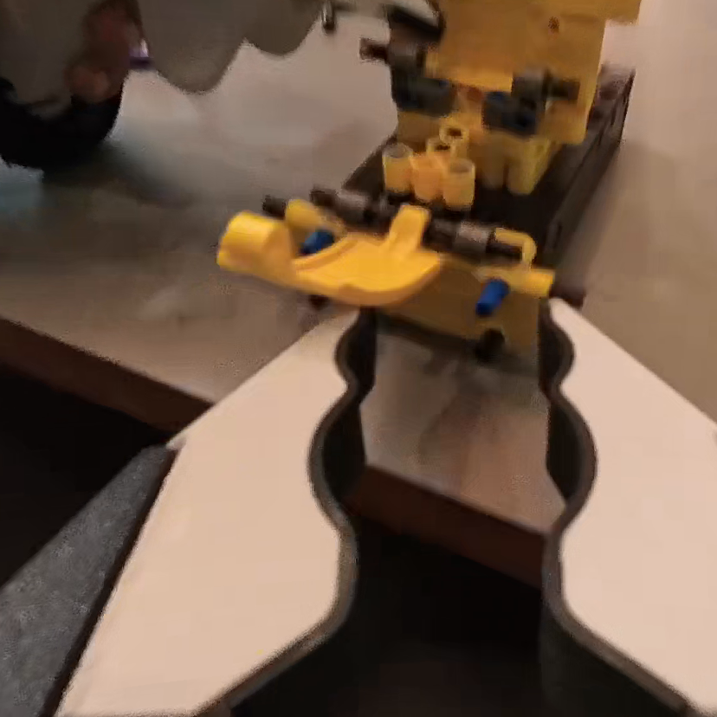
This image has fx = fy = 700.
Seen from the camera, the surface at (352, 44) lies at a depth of 0.308 meters.
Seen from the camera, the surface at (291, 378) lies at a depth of 0.111 meters.
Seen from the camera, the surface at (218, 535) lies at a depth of 0.084 meters.
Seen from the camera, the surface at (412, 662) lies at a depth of 0.179 meters.
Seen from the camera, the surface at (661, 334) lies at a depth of 0.185 meters.
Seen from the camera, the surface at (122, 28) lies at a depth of 0.228 meters.
